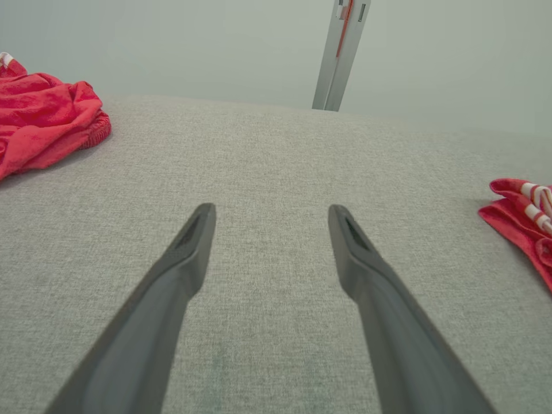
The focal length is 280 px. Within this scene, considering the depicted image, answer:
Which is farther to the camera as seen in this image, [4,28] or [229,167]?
[4,28]

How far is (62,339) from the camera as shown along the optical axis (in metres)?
0.147

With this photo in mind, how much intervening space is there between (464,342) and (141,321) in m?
0.200

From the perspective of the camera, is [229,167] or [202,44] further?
[202,44]

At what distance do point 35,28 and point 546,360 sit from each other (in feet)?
3.206

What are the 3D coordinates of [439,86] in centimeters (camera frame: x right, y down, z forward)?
(43.2, -31.9, 73.7)

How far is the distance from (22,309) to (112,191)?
10.6 cm

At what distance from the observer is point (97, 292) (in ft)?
0.548

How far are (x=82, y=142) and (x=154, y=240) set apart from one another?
0.136 metres

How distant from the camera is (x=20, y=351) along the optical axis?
139mm

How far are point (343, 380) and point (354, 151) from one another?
9.51 inches

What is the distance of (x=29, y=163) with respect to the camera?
227 millimetres

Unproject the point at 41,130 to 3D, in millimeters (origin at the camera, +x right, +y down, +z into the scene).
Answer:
(-206, -67, 229)

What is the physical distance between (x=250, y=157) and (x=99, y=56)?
61.1 centimetres

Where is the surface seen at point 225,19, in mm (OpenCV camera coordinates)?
(-112, -422, 603)

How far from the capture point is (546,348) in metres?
0.185

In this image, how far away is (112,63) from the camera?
25.30 inches

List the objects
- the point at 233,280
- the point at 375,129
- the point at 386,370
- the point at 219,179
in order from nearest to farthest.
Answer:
1. the point at 386,370
2. the point at 233,280
3. the point at 219,179
4. the point at 375,129

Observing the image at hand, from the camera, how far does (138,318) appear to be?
2.44 inches

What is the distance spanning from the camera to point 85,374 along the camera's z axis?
0.052m

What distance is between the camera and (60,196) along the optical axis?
217mm

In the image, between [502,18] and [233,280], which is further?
[502,18]

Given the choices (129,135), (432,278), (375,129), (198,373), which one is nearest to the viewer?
(198,373)
